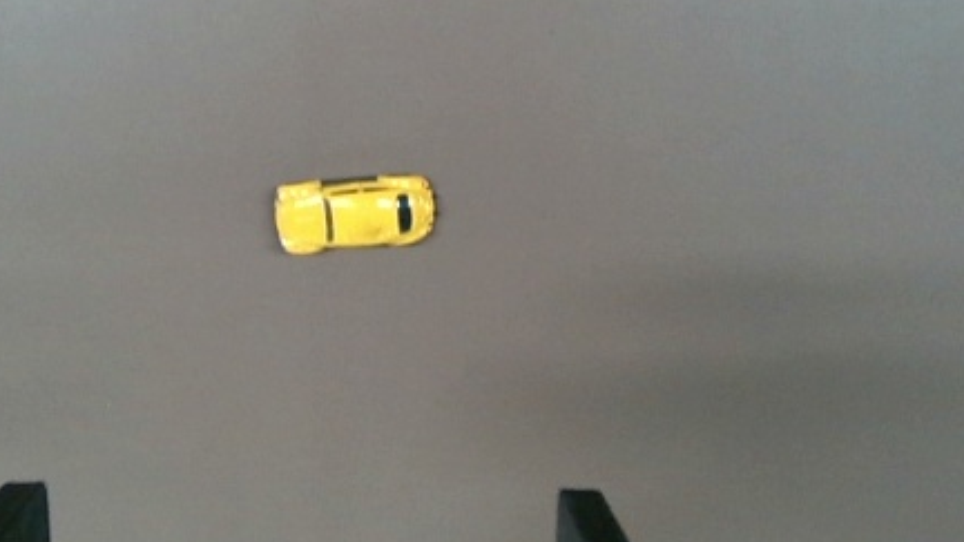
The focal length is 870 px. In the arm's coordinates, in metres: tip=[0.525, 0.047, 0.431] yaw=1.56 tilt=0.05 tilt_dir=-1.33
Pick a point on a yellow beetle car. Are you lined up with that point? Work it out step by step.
Yellow beetle car: at (373, 210)
Going straight down, the gripper lands at: (373, 205)
Error right in the image ≈ -0.001 m
Error up in the image ≈ -0.004 m
Image right, in the arm's axes = (cos(yaw), sin(yaw)) = (cos(1.56), sin(1.56)) = (0.011, 1.000)
Image up, in the arm's axes = (-sin(yaw), cos(yaw)) = (-1.000, 0.011)
Move = error right × image right + error up × image up = -0.001 × (0.011, 1.000) + (-0.004) × (-1.000, 0.011) = (0.004, -0.001) m
New position = tip + move = (0.525, 0.047) + (0.004, -0.001) = (0.529, 0.046) m
Length of the move = √(0.004² + (-0.001)²) = 0.004 m
Lined up (within 0.02 m)? 0.004 < 0.02, so yes
